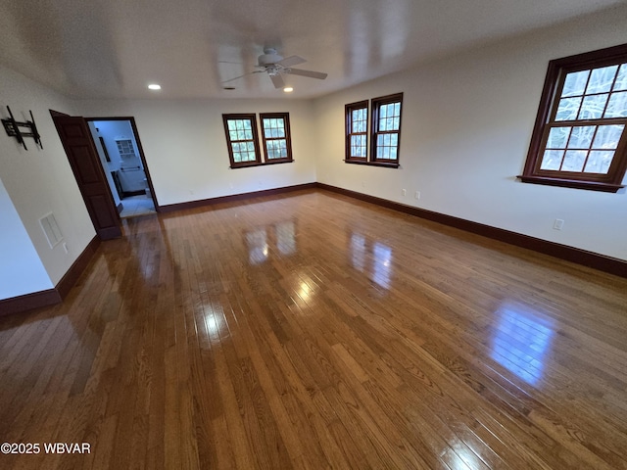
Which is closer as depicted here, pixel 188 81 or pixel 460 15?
pixel 460 15

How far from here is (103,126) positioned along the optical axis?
26.0ft

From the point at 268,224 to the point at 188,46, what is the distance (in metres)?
2.70

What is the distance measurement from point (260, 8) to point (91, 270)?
11.7 ft

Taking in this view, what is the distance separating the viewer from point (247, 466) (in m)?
1.20

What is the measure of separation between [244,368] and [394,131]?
4660 mm

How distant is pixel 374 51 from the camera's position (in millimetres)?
3178

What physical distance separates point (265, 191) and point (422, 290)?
17.6 feet

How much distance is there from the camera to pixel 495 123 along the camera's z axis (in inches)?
129

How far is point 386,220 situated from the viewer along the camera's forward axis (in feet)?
14.9

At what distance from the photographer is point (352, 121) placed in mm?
5789

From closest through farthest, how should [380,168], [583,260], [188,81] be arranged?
[583,260] → [188,81] → [380,168]

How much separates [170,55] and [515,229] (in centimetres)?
470

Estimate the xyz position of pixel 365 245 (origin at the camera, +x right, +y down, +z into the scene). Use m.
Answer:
(0.73, 0.14, 3.56)

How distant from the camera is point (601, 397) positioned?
1.45 meters

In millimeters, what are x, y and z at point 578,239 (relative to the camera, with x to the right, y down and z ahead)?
(2916, 49, 2803)

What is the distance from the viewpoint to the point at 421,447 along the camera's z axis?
124cm

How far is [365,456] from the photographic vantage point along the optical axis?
1.21 m

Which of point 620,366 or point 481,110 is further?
point 481,110

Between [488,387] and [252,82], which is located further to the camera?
[252,82]

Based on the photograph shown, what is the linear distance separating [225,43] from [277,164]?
14.0ft

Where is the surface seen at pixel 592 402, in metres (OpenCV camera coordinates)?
(1.55, 0.94, 1.42)

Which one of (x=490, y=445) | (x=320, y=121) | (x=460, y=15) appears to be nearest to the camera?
(x=490, y=445)
